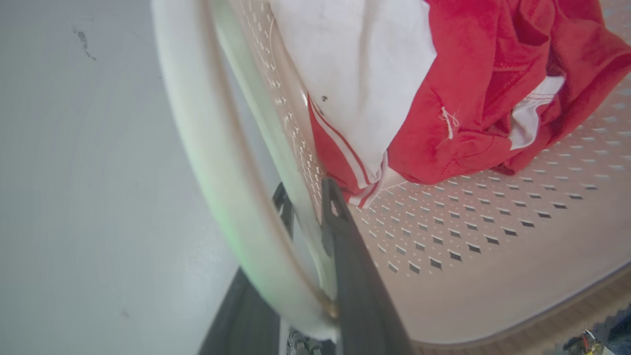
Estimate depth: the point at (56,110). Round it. Roughly 30 centimeters
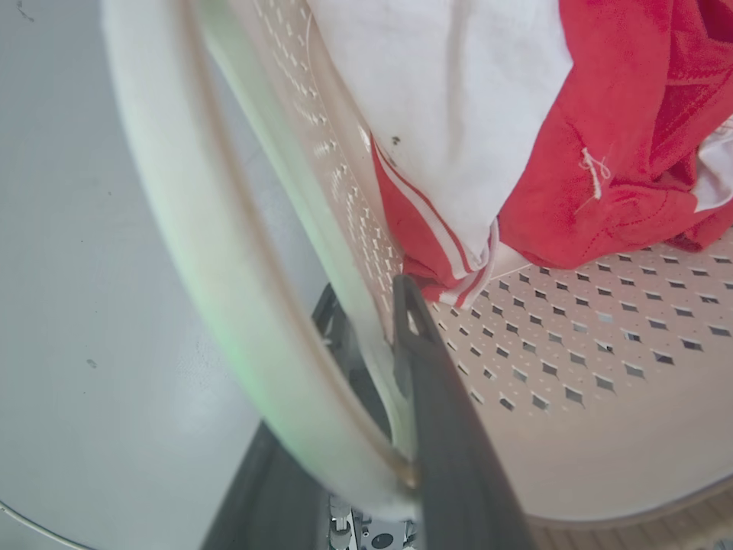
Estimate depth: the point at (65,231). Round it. Roughly 42 centimeters
